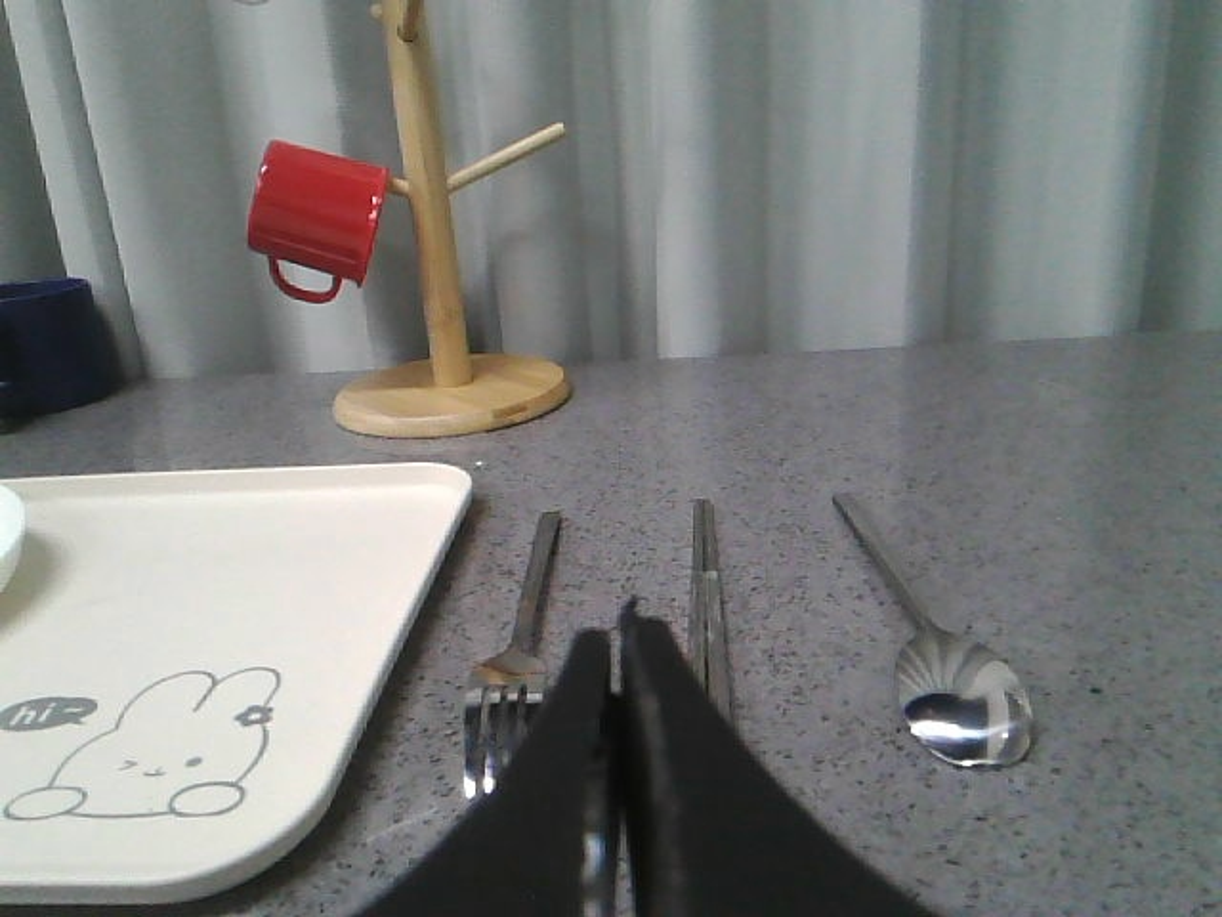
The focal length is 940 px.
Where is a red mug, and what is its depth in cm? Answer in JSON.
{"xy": [316, 205], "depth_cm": 52.0}
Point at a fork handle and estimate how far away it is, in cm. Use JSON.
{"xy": [548, 524], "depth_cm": 41.9}
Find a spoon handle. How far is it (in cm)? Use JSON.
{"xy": [850, 507], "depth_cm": 41.2}
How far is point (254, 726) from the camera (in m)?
0.29
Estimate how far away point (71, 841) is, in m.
0.25
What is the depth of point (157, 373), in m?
0.71
